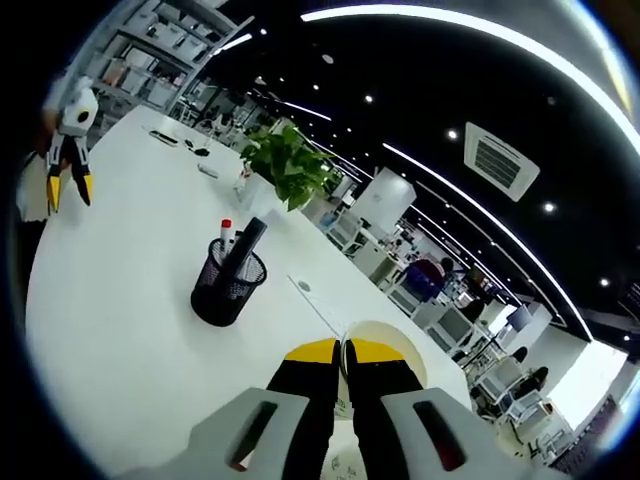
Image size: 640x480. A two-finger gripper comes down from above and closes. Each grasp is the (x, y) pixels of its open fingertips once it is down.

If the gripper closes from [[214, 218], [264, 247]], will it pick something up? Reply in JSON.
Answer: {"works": true}

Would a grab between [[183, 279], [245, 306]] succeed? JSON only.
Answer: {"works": false, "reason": "slips"}

